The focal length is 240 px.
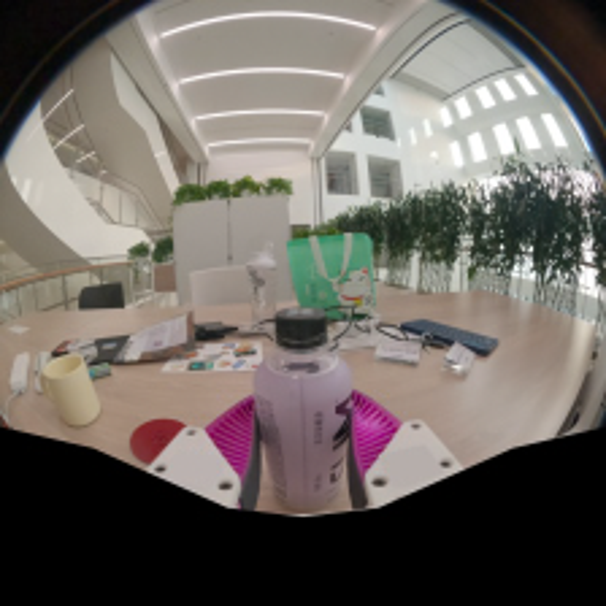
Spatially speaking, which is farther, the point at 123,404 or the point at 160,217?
the point at 160,217

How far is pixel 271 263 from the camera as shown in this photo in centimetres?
68.0

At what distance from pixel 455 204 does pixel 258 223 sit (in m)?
2.659

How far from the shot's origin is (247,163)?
245.79 inches

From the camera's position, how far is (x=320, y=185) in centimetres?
612.0

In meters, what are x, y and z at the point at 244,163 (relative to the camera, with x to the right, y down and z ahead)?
(-1.842, -4.260, 6.238)

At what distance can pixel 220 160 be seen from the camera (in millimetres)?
6156

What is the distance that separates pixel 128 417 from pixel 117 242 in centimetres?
528.9

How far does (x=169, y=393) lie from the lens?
31.5 centimetres

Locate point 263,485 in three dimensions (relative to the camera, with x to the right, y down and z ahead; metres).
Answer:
(-0.038, 0.170, 0.166)

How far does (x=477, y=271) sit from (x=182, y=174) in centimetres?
802.5

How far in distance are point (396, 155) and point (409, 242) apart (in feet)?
12.196

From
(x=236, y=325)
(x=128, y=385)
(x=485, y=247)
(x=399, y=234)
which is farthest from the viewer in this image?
(x=399, y=234)

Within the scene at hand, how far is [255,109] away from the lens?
4.196 m

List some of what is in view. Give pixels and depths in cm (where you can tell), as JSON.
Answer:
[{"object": "green bag", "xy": [336, 263], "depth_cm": 68.6}, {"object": "wooden table", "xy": [474, 393], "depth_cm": 27.5}, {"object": "dark tablet", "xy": [447, 339], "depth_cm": 48.8}, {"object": "pale yellow cup", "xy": [71, 390]}, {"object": "white plastic bottle", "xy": [304, 412], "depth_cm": 9.9}]

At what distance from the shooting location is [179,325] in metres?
0.568

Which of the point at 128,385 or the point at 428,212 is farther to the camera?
the point at 428,212

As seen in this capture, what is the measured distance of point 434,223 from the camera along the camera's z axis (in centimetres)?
288.2
